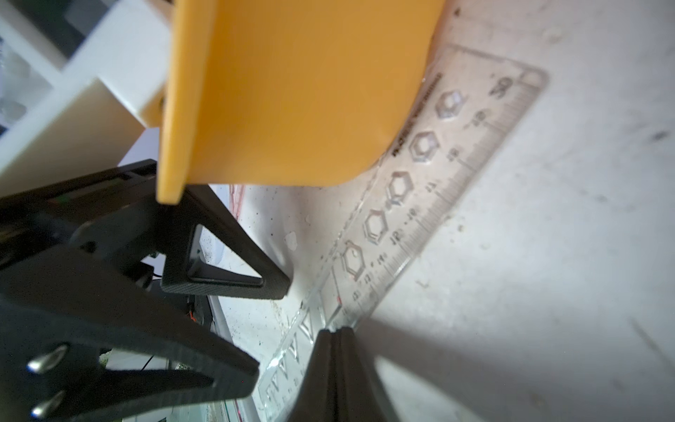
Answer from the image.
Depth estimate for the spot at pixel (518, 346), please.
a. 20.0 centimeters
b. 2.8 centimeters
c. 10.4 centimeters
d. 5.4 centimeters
d. 5.4 centimeters
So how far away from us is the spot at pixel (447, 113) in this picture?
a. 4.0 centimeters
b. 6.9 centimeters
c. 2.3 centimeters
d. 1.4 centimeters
b. 6.9 centimeters
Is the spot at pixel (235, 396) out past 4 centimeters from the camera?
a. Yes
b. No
a. Yes
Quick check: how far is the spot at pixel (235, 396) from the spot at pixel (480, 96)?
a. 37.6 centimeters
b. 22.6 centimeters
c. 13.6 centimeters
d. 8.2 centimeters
c. 13.6 centimeters
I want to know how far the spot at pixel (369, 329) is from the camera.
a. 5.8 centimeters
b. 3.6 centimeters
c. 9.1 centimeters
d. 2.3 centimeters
c. 9.1 centimeters
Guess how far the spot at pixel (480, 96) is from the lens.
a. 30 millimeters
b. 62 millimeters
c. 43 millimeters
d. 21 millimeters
b. 62 millimeters
